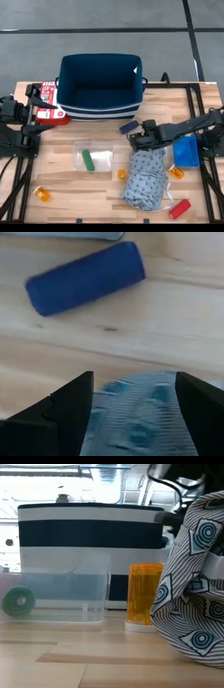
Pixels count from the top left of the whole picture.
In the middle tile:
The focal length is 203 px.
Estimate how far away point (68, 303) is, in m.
0.188
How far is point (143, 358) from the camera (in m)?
0.195
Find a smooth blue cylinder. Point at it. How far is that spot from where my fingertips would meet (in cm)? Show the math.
Where the fingertips would meet: at (136, 379), depth ~ 10.9 cm
Smooth blue cylinder: at (86, 277), depth ~ 17.7 cm
Ahead = object depth - fingertip depth = 17.7 - 10.9 = 6.8 cm
Right of the fingertips ~ -3.7 cm
Down from the fingertips ~ -7.7 cm
Straight-line distance = sqrt(ahead**2 + right**2 + down**2) = sqrt(6.8**2 + (-3.7)**2 + (-7.7)**2) = 10.9 cm
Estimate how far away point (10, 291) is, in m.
0.222
